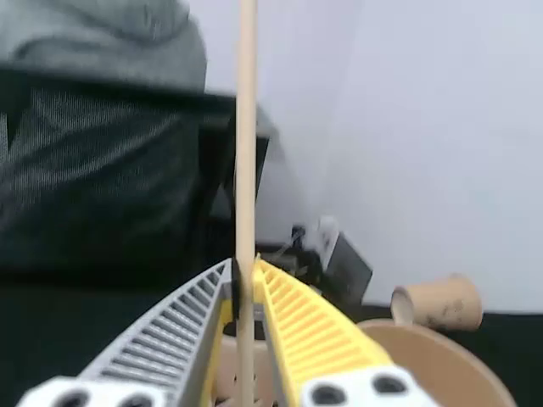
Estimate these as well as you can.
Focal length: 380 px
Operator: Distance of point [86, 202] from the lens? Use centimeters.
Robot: roughly 62.2 centimeters
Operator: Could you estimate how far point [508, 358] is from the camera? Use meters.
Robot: roughly 0.467 meters
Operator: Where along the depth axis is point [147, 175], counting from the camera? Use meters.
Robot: roughly 0.642 meters
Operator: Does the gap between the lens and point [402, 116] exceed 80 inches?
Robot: no
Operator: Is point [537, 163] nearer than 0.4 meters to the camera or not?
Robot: no
